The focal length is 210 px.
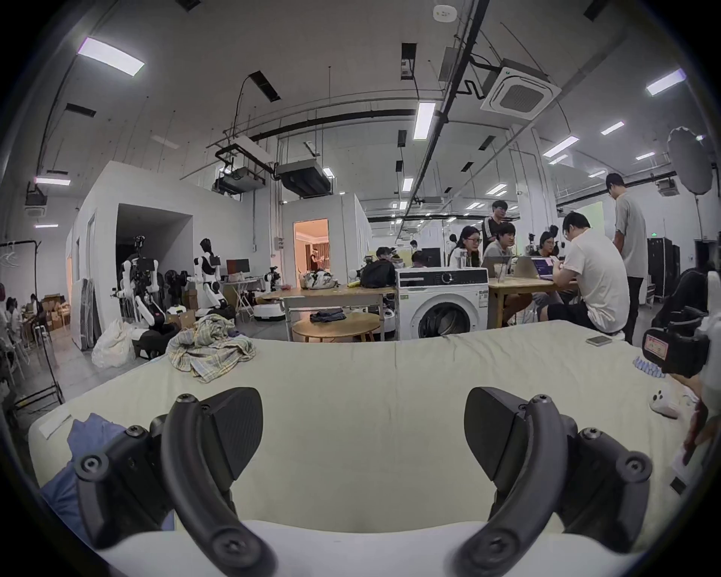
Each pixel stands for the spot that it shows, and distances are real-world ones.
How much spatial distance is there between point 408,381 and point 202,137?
734.2 centimetres

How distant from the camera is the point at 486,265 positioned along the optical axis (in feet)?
4.85

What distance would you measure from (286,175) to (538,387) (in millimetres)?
5685

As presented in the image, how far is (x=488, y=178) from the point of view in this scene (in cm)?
642.3

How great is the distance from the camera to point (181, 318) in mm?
2142

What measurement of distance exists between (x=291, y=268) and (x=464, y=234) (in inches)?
212.37

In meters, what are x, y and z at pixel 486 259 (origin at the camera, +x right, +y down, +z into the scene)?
(0.977, -0.232, 1.469)

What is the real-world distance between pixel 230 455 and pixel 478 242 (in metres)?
2.18

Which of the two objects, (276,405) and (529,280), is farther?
(529,280)

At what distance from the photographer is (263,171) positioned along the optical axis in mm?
5121

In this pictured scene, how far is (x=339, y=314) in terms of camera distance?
1.94 metres

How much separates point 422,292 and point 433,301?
0.09 m

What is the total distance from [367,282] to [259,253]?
507.7 cm

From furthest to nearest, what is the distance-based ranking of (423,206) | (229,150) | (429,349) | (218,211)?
(423,206) → (218,211) → (229,150) → (429,349)

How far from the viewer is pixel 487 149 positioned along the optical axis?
5.96 metres

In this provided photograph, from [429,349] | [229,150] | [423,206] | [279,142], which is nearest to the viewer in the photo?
[429,349]

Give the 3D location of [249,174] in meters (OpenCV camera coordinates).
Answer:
(-2.871, -2.960, 4.524)

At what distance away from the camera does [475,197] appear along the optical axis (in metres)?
7.30

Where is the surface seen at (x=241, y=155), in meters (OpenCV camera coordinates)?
(-3.063, -3.432, 4.222)

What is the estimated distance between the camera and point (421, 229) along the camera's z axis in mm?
7763

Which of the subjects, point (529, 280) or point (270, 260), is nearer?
point (529, 280)

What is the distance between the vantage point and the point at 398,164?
23.497ft

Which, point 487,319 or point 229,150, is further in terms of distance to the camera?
point 229,150
